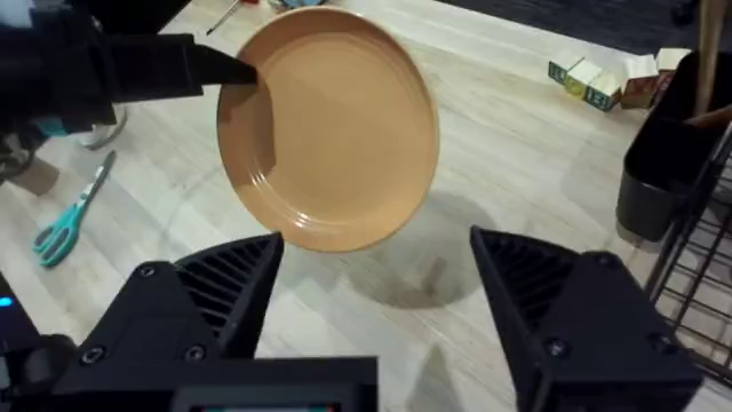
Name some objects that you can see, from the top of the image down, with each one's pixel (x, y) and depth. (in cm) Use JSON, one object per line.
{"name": "small toy block", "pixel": [668, 60], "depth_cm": 45.5}
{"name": "small toy block", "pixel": [559, 65], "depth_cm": 52.9}
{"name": "small toy block", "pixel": [642, 74], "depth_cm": 45.6}
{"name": "small toy block", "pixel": [578, 79], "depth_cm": 51.2}
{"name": "small toy block", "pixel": [603, 93], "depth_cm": 49.5}
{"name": "wooden utensil", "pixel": [707, 95], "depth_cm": 37.4}
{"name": "black utensil holder", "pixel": [663, 165], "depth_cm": 42.1}
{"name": "teal scissors", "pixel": [57, 239], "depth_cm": 66.8}
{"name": "black wire dish rack", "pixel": [690, 283], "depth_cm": 40.3}

